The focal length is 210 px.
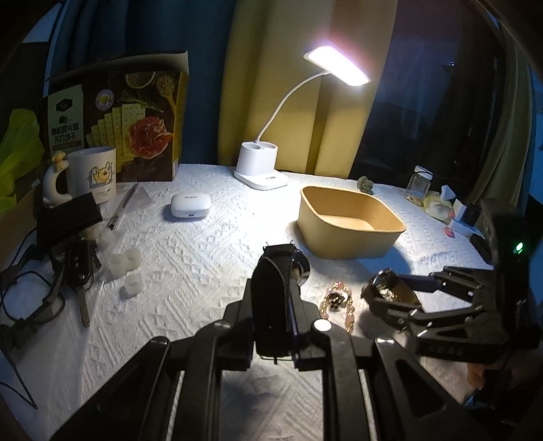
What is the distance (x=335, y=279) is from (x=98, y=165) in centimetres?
36.9

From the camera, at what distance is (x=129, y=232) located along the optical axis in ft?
0.761

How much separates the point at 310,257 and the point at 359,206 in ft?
0.528

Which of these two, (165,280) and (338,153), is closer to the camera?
(165,280)

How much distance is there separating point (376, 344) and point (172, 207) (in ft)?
0.913

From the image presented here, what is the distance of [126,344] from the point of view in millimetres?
125

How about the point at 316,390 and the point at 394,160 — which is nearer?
the point at 316,390

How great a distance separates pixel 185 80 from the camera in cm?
29.2

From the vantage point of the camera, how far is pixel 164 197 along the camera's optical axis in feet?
1.028

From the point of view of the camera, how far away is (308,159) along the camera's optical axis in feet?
1.757

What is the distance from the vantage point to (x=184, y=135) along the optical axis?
0.426 metres

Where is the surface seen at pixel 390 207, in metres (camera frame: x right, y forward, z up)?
(0.313, 0.468, 0.062)

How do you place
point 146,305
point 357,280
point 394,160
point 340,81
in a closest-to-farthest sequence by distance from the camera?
1. point 146,305
2. point 357,280
3. point 340,81
4. point 394,160

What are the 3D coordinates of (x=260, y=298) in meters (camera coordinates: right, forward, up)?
(-0.004, 0.088, -0.029)

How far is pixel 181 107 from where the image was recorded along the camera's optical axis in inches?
12.68

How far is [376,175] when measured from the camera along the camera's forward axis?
0.638 metres

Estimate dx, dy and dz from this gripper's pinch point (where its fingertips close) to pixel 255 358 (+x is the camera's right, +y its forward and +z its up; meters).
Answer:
(-0.010, 0.017, -0.069)

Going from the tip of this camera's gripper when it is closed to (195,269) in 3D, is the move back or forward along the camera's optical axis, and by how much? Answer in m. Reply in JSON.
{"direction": "forward", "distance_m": 0.082}

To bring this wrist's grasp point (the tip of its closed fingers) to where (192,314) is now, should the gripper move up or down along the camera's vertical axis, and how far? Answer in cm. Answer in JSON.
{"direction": "down", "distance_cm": 4.0}

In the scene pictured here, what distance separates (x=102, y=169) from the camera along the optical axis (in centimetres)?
23.0

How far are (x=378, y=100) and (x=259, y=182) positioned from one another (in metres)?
0.482

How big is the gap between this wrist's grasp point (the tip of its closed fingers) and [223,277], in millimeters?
95

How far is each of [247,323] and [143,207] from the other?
0.916ft

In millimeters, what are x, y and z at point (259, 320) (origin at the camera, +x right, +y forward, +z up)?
(-4, 87, -39)

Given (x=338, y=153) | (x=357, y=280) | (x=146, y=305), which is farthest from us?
(x=338, y=153)

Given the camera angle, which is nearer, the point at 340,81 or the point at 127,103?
the point at 127,103

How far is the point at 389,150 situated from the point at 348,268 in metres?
0.572
